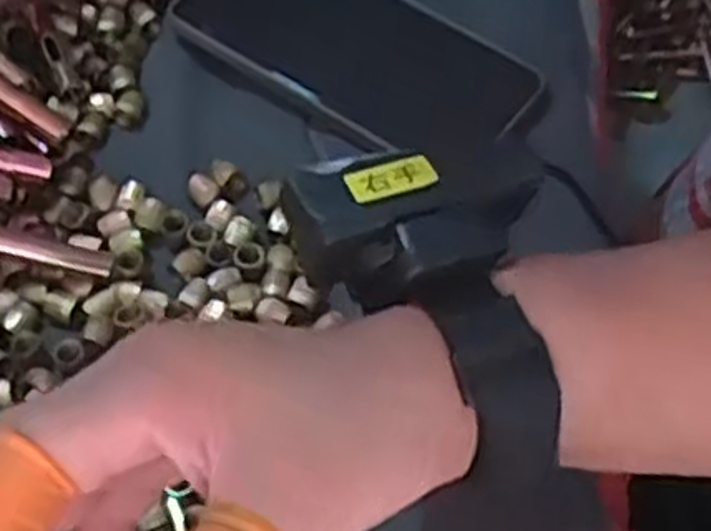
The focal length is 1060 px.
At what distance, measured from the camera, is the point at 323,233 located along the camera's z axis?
28.9cm

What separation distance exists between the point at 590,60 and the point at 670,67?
26.81 inches

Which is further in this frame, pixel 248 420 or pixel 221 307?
pixel 221 307

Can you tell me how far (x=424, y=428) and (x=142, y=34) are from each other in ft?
1.040

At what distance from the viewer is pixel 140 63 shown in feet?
1.658

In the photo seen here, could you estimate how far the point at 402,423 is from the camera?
252 mm

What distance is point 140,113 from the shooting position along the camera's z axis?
1.571 ft

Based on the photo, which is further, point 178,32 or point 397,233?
point 178,32

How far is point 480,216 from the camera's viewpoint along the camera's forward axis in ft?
0.963

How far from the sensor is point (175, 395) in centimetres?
24.1

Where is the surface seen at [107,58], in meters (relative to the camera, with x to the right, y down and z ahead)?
(-0.112, -0.093, 0.499)

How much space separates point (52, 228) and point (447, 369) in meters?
0.234

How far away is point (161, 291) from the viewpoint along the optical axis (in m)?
0.424

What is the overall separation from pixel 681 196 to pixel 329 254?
34.8 centimetres

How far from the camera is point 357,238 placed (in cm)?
28.5

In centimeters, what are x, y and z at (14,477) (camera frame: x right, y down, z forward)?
(-7.3, 4.6, 23.0)

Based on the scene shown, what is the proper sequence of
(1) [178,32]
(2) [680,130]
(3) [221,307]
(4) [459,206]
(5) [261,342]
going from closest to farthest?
(5) [261,342] < (4) [459,206] < (3) [221,307] < (1) [178,32] < (2) [680,130]

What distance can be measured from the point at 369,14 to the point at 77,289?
0.632 feet

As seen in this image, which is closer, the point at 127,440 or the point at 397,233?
the point at 127,440

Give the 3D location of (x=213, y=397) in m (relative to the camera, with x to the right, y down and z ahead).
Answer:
(-0.032, 0.030, 0.242)

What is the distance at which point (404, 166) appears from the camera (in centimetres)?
29.3

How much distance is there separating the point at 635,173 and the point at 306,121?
63.3 cm

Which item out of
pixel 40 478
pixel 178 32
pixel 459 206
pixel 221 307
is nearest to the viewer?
pixel 40 478
